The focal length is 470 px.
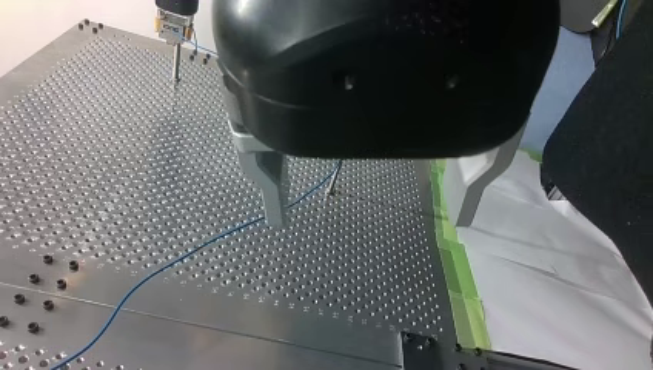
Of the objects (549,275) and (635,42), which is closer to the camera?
(549,275)

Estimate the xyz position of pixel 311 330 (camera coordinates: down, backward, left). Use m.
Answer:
(0.165, -0.589, 0.025)

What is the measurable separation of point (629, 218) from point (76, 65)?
1122mm

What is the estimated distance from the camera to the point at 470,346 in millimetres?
642

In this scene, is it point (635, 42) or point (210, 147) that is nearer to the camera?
point (210, 147)

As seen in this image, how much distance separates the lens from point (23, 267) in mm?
542

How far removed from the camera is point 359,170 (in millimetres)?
897

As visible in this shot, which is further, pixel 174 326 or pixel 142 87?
pixel 142 87

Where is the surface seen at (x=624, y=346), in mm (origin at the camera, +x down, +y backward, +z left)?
(232, -742, -463)

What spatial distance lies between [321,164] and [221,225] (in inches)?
10.33

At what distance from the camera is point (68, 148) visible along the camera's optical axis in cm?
71.6

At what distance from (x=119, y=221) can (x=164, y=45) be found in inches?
22.69

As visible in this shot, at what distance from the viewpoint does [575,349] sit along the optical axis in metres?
0.702

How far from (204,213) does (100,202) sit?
0.138 meters

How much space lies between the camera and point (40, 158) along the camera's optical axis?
0.686m

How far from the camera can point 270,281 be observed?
0.629 m

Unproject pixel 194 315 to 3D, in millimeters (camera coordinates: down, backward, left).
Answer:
(138, -558, 163)

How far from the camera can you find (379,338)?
60.8 cm

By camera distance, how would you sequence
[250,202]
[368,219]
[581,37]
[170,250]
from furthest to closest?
[581,37] > [368,219] > [250,202] > [170,250]

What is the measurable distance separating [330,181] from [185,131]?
272mm

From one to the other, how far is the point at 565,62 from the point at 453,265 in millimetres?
956

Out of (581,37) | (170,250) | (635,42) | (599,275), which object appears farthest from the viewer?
(581,37)

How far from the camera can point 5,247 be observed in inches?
21.87
